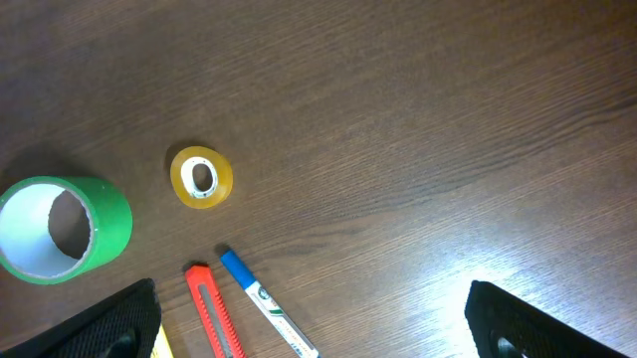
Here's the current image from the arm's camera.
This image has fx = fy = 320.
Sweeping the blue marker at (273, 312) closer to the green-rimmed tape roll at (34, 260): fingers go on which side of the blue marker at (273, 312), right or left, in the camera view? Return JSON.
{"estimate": "right"}
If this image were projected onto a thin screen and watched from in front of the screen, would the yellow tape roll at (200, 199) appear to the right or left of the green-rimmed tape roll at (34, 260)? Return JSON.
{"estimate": "right"}
